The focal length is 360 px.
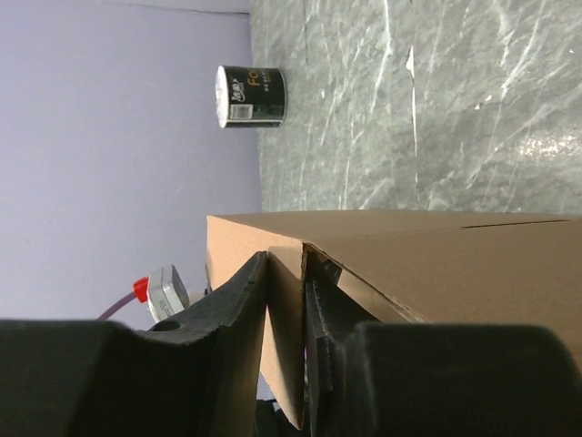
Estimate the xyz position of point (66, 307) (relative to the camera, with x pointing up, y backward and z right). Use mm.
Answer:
(-180, -705, -459)

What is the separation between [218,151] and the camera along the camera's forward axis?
0.793m

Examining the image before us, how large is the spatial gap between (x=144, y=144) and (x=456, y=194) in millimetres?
648

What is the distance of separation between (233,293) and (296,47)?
54.0 centimetres

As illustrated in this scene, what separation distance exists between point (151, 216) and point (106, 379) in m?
0.777

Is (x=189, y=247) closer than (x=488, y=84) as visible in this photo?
No

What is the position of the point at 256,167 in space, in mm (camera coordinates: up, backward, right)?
(114, -825, -94)

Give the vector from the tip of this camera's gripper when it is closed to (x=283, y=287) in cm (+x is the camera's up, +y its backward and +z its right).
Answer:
(-0.8, 1.5, 0.0)

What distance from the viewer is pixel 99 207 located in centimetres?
71.6

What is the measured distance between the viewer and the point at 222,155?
2.613 feet

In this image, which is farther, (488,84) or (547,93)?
(488,84)

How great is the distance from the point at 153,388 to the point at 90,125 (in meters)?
0.797

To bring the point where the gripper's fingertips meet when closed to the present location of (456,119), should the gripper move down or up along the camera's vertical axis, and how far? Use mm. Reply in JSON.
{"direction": "up", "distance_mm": 96}

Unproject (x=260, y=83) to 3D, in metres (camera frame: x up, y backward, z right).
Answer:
(0.220, -0.589, -0.061)

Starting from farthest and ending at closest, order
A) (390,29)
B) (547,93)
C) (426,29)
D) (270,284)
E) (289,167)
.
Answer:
1. (289,167)
2. (390,29)
3. (426,29)
4. (547,93)
5. (270,284)

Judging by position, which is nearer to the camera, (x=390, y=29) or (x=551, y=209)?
(x=551, y=209)

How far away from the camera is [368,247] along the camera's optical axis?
0.426ft

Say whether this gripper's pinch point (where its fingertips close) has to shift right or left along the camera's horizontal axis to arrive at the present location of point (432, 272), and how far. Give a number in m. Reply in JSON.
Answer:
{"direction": "right", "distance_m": 0.048}

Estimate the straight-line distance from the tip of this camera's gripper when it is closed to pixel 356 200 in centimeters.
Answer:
29.5

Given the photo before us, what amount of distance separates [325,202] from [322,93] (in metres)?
0.150

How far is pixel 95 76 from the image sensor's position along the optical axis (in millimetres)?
701

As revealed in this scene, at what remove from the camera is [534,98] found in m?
0.226

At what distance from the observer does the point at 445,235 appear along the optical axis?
14.8 centimetres

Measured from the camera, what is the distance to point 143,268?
751mm

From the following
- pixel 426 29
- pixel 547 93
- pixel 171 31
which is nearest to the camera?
pixel 547 93

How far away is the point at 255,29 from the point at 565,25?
636 millimetres

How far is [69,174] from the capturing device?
69.4 cm
